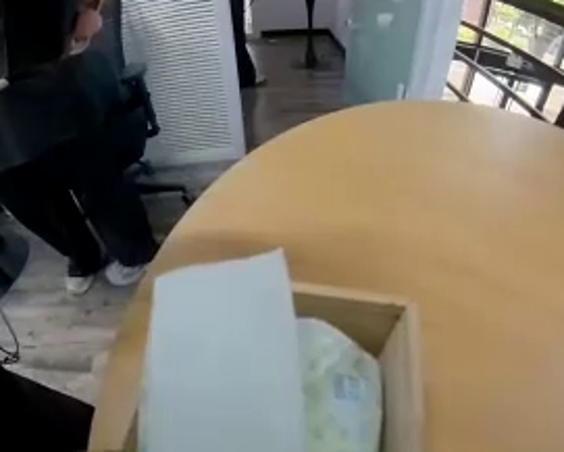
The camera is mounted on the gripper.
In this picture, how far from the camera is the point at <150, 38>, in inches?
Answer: 51.9 in
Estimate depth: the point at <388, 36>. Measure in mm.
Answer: 1720 mm
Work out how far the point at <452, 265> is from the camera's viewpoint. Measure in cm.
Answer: 26.5 cm
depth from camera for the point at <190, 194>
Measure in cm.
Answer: 150.0 cm
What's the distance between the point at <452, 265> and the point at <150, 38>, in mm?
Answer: 1563 mm
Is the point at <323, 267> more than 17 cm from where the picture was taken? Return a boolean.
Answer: True
